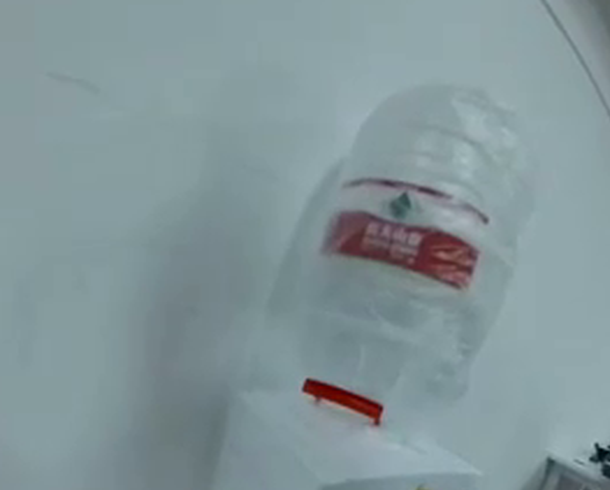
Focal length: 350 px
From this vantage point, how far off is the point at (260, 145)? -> approximately 52.3 cm
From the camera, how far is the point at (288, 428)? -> approximately 34.0 cm
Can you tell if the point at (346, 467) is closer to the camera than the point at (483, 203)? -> yes
